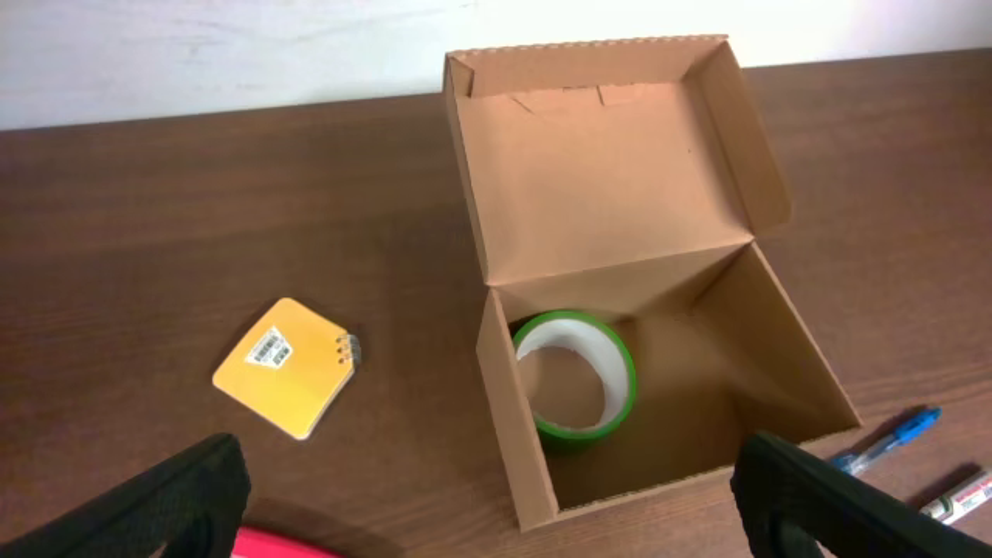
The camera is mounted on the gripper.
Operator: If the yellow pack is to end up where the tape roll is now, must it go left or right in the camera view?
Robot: Right.
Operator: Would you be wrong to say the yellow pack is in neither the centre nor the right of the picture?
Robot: No.
